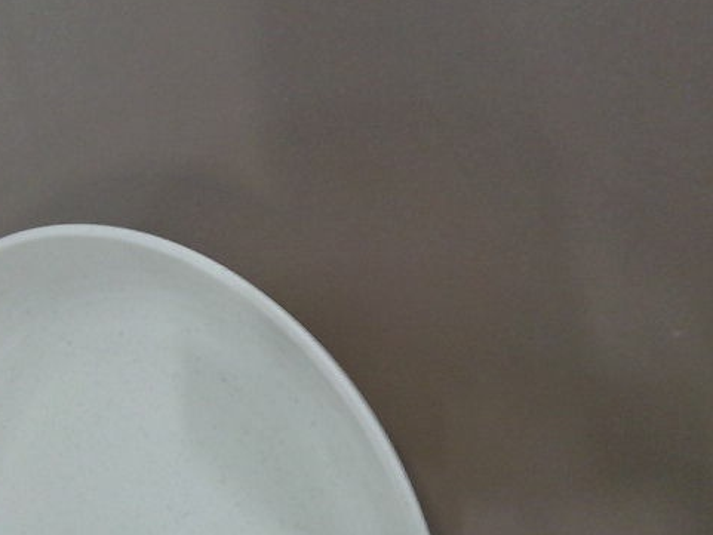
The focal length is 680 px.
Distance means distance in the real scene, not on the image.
How far do you reckon the spot at <556, 335> is from the spot at <658, 42>? Reply in plain English.
The spot at <556, 335> and the spot at <658, 42> sit about 7.9 cm from each other.
I'm wondering how far the spot at <307, 512> is from the spot at <602, 378>. Reply in plain English.
The 3D distance between the spot at <602, 378> and the spot at <307, 512> comes to 8.8 cm.
How long would a straight line from the spot at <392, 399> to the spot at <193, 448> be? Reply in plain English.
The actual distance between the spot at <392, 399> and the spot at <193, 448> is close to 6.0 cm.
From this vantage point, how far off is the spot at <556, 335>? Reply in plain English.
From where the picture was taken, the spot at <556, 335> is about 18.2 cm away.
Which is the more distant of the spot at <658, 42> and the spot at <193, 448>? Reply in plain English.
Comparing how far the spot at <658, 42> and the spot at <193, 448> are from the camera, the farther is the spot at <193, 448>.
Please tell me the depth of the spot at <602, 378> as seen from the camera. Reply in plain English.
The spot at <602, 378> sits 17.9 cm from the camera.
Depth reading at the spot at <392, 399>? Reply in plain English.
From where the picture was taken, the spot at <392, 399> is about 20.4 cm away.
